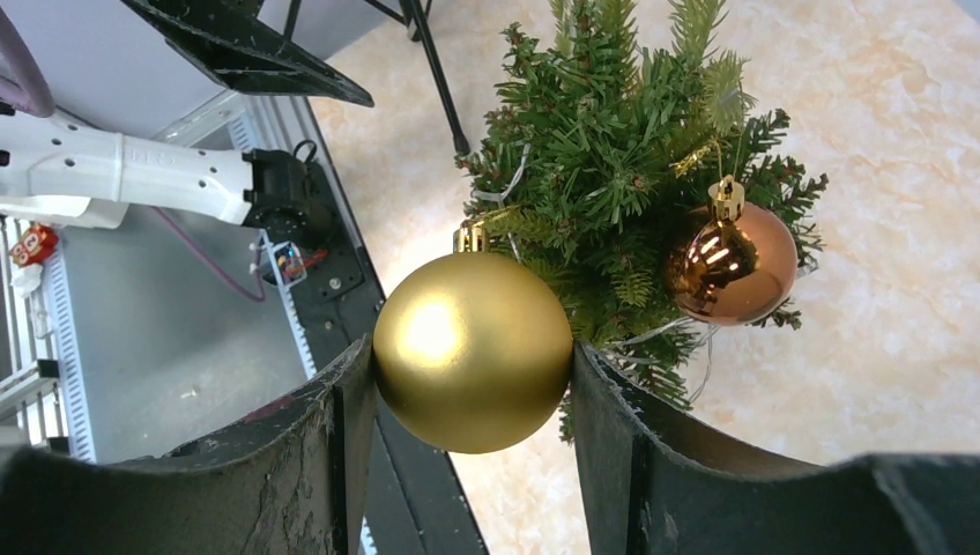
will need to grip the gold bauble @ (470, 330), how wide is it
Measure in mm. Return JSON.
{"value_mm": 51}
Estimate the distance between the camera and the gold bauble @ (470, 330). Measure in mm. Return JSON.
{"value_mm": 123}
